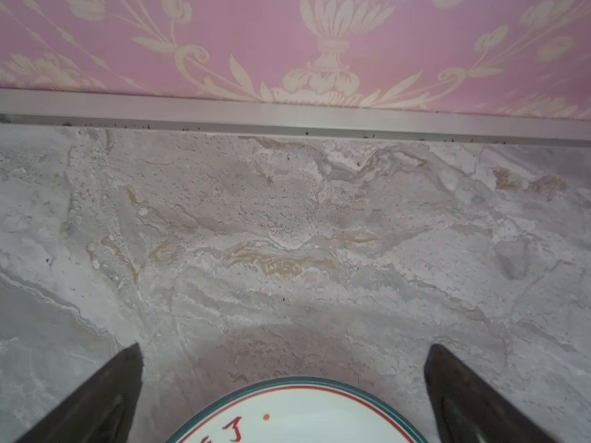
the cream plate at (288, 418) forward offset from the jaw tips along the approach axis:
3.1 cm.
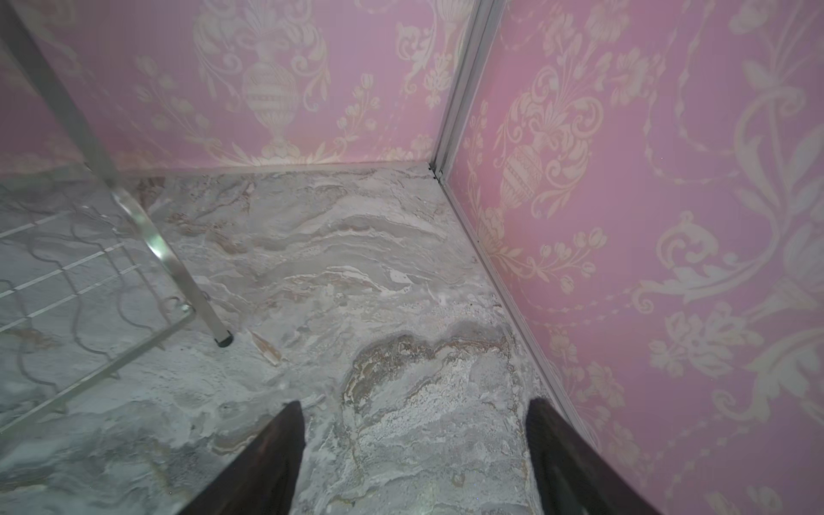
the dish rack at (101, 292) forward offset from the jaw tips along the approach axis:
21.2 cm.
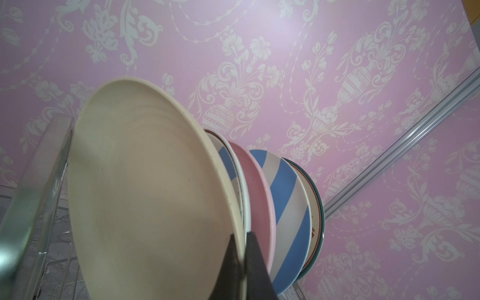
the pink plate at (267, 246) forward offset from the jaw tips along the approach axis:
4.2 cm.
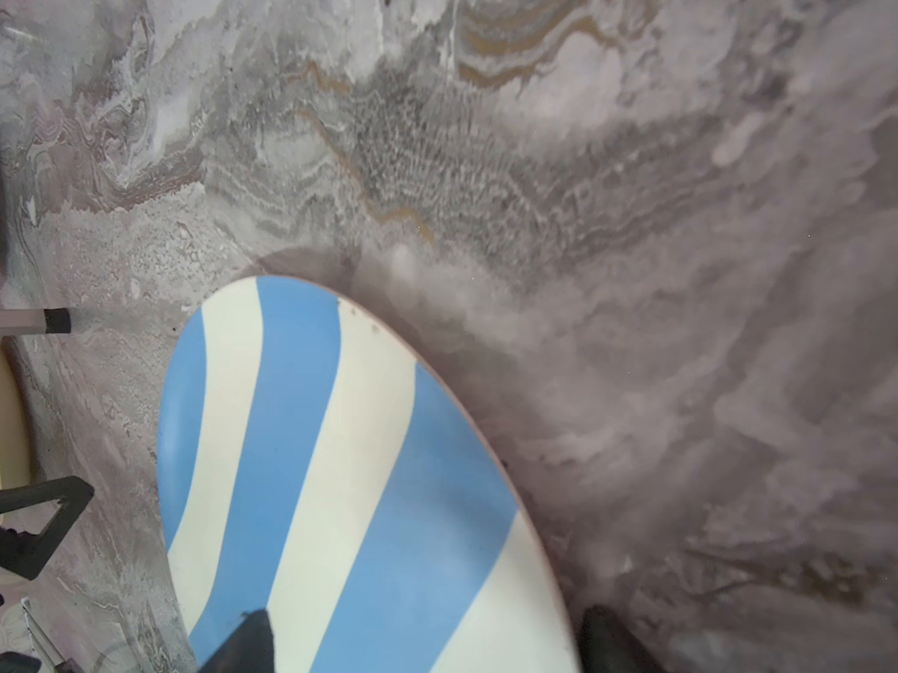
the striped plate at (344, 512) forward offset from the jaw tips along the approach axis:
3.9 cm.
